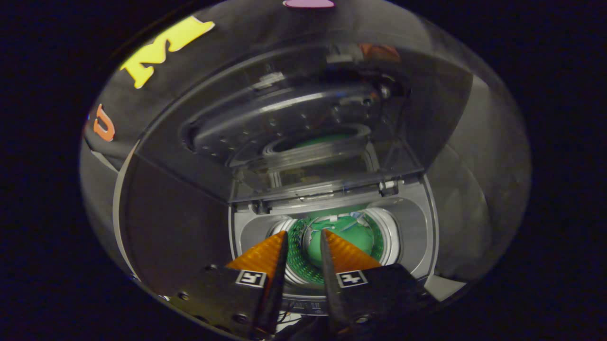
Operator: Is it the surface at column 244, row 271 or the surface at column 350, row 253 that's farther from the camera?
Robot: surface at column 350, row 253
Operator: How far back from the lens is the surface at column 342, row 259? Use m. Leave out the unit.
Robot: 0.094
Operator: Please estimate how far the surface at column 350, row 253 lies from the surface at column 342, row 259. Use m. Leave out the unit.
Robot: 0.010
